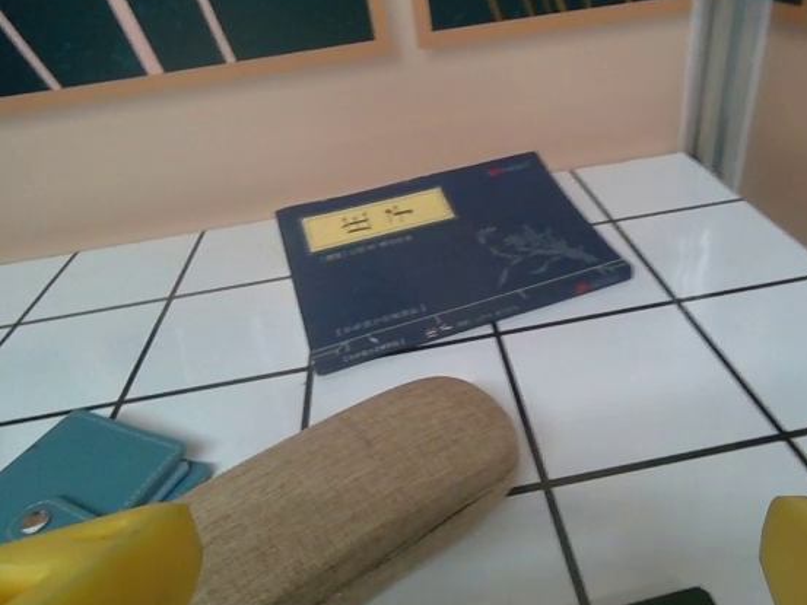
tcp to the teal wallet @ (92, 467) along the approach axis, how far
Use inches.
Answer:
approx. 4.6 inches
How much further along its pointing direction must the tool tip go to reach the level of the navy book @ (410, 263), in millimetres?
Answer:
approx. 251 millimetres
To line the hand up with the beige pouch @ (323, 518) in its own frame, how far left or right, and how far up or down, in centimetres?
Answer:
left: 4.7 centimetres / down: 6.4 centimetres
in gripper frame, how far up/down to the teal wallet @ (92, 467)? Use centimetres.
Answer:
down: 8.8 centimetres
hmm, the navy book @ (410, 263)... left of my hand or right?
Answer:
left
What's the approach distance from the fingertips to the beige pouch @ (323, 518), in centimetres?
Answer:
approx. 6.5 centimetres
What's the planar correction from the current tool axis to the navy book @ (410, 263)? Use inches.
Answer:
left: 1.4 inches / down: 2.0 inches
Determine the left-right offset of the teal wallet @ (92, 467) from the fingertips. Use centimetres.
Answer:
left: 15.7 centimetres
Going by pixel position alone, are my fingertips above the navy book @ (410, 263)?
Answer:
no
